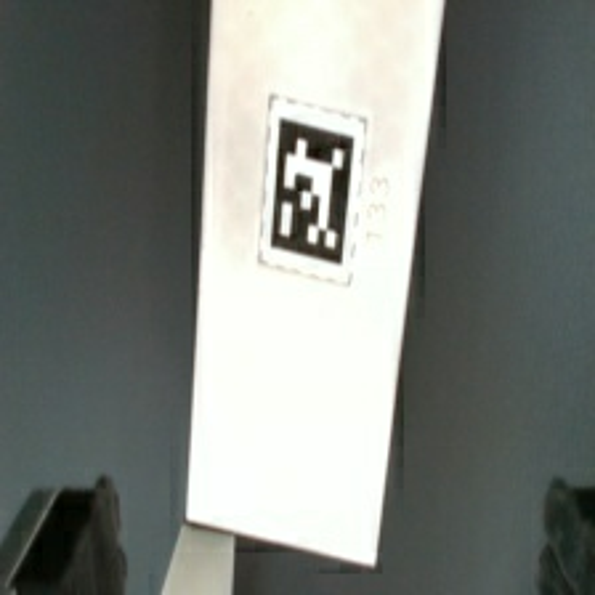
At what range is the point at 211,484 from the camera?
0.408ft

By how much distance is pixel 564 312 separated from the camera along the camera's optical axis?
0.147 meters

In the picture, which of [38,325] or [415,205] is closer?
[415,205]

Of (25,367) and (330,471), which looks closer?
(330,471)

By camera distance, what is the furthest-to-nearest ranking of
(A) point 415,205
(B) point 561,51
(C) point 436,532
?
(C) point 436,532, (B) point 561,51, (A) point 415,205

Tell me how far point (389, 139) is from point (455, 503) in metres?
0.090

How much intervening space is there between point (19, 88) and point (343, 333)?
11.8cm

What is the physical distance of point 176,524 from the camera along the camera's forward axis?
0.534 feet

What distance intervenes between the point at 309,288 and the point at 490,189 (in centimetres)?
6.9

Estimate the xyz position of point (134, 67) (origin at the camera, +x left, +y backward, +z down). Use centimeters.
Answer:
(5.5, -13.9, -4.2)

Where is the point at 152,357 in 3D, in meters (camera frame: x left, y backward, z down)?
(0.054, -0.153, 0.013)

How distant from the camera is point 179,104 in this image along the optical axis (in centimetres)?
14.0

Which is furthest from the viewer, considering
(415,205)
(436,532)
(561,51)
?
(436,532)

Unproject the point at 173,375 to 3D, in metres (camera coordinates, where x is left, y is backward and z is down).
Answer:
(0.047, -0.154, 0.017)

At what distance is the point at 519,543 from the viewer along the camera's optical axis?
0.523ft

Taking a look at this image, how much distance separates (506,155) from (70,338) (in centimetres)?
15.6

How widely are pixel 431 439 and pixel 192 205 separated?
98 millimetres

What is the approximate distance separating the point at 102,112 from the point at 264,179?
0.066m

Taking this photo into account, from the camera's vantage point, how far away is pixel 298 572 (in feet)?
0.540

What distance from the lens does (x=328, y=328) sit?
0.386ft

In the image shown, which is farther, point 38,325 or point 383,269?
point 38,325

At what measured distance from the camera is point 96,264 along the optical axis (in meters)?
0.149

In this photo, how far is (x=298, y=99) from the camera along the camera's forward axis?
109mm
